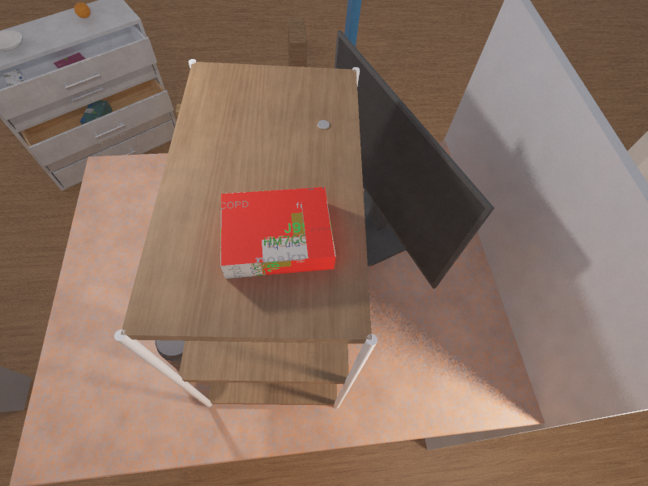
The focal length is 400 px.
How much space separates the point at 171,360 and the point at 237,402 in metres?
0.17

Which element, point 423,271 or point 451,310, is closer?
point 423,271

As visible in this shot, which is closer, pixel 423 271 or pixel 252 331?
pixel 252 331

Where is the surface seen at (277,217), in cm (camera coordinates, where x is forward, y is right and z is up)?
(48.4, -5.6, 3.1)

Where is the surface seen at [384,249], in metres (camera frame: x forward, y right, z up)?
(1.073, 0.162, -0.016)

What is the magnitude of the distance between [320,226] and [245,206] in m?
0.10

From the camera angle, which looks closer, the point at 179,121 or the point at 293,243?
the point at 293,243

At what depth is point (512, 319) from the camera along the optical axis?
3.229 ft

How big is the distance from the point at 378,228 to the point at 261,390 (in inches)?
20.07

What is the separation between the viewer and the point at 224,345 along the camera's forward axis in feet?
2.21

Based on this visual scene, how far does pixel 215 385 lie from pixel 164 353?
6.08 inches

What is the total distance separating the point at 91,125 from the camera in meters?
1.96

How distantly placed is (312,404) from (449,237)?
46.0 centimetres

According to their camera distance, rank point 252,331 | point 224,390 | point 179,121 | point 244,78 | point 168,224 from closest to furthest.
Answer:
point 252,331, point 168,224, point 179,121, point 244,78, point 224,390

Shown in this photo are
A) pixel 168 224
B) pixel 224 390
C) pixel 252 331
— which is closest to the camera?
pixel 252 331

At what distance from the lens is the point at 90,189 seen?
1130mm

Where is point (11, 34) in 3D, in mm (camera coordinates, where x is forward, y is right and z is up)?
(1737, -1358, 907)

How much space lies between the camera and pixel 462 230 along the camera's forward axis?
733 millimetres

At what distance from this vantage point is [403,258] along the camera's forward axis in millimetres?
1072

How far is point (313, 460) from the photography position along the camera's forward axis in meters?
1.66

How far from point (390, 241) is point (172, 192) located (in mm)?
674

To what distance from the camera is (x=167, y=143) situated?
2.48 metres

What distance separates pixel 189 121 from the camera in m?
0.60
